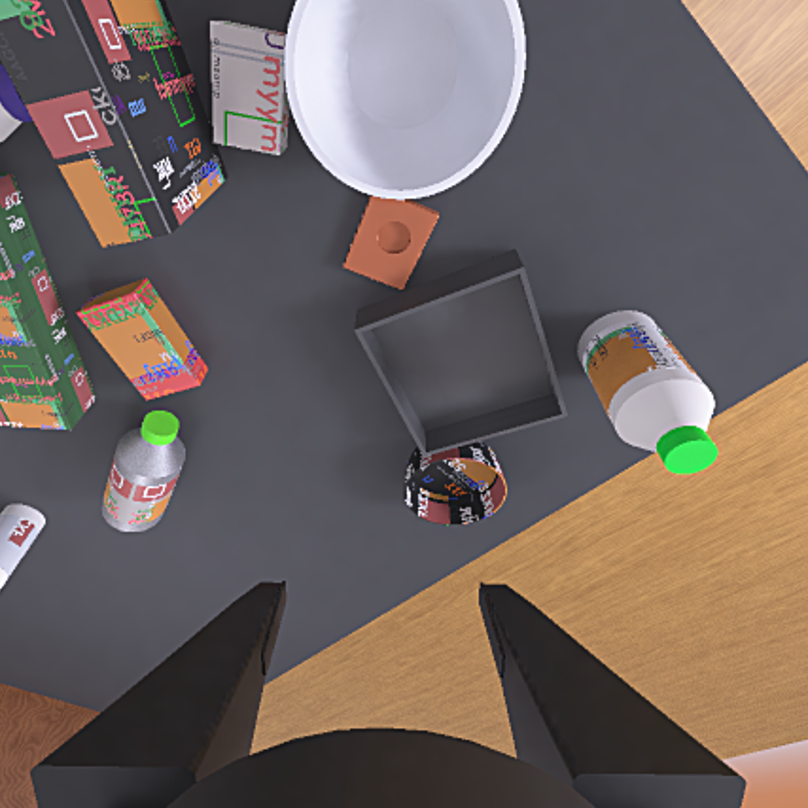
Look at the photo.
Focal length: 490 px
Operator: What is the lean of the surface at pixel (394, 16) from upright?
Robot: 90°
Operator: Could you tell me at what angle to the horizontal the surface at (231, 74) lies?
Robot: 0°
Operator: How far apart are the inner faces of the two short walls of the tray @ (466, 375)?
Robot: 139 millimetres
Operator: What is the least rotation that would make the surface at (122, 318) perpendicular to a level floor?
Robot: 90°
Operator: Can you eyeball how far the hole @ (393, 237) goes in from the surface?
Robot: 5 millimetres
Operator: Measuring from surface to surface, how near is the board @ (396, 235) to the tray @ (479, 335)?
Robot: 5 millimetres
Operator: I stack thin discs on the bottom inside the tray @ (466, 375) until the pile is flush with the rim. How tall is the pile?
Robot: 28 millimetres
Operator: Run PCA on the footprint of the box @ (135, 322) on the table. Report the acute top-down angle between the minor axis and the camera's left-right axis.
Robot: 17°
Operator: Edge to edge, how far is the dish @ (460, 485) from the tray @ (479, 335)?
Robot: 6 millimetres
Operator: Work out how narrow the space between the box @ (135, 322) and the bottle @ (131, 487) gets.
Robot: 15 millimetres
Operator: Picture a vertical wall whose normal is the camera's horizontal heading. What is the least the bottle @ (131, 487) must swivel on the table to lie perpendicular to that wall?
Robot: 30°
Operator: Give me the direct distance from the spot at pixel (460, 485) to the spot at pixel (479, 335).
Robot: 185 millimetres
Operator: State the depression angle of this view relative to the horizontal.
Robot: 50°
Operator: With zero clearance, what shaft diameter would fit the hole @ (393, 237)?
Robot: 24 millimetres
